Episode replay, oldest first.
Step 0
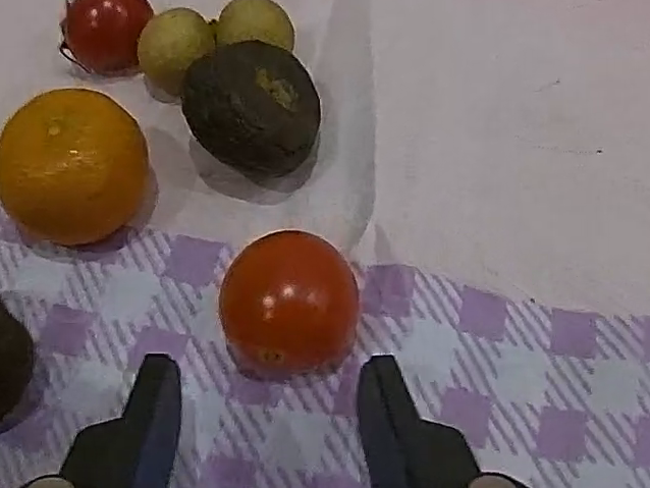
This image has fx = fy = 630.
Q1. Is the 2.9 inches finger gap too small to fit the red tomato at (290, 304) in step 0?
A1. Nope.

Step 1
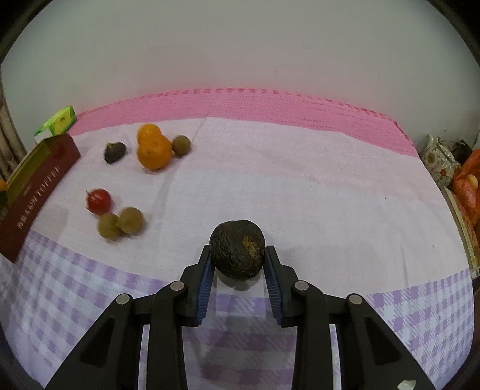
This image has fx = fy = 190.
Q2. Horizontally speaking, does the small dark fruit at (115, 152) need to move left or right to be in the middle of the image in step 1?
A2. Right.

